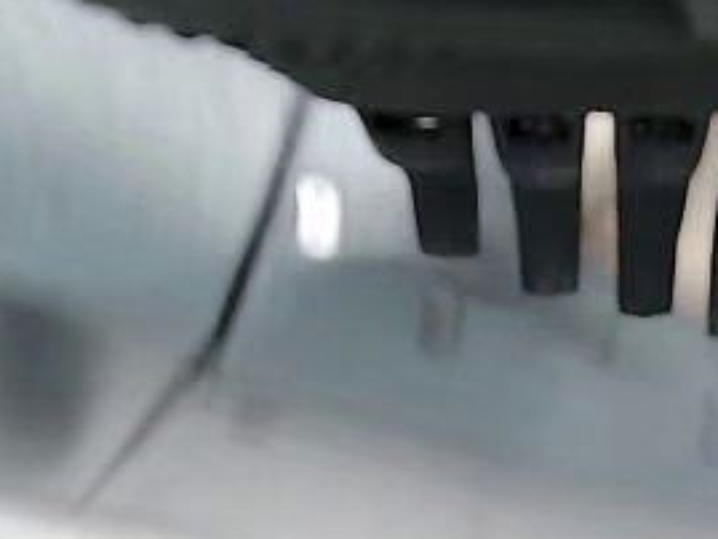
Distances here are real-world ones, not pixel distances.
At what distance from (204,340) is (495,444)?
0.070m

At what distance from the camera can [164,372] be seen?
0.214 m

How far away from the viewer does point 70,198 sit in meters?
0.192

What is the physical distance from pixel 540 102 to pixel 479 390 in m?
0.129

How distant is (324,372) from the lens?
0.195 m

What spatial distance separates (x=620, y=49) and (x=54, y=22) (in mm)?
150

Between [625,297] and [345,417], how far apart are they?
0.291 feet

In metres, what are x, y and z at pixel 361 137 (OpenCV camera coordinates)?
(0.002, -0.030, 0.196)

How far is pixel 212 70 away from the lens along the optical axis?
0.641ft

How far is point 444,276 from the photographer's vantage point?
20.0 cm

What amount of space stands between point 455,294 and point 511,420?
0.112 feet

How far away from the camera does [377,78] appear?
0.250 feet

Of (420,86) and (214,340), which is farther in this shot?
(214,340)

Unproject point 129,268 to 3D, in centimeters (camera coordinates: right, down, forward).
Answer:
(-4.6, 0.0, 19.3)

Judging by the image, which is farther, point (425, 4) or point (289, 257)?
point (289, 257)

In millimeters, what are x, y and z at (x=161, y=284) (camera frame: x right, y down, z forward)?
(-40, 4, 194)

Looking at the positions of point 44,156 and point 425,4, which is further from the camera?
point 44,156

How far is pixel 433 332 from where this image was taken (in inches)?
7.83

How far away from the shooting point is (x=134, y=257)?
193mm

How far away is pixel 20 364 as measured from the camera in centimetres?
25.4
